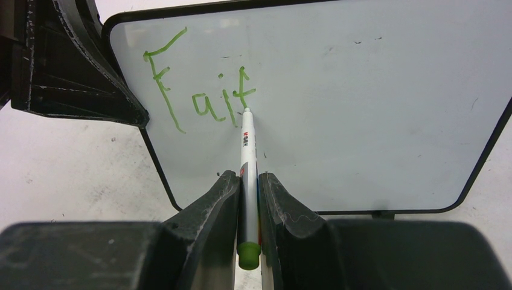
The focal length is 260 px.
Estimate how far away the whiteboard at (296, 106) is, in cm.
19.6
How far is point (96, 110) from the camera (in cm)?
19.9
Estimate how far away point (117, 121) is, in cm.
21.2
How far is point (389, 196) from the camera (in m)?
0.25
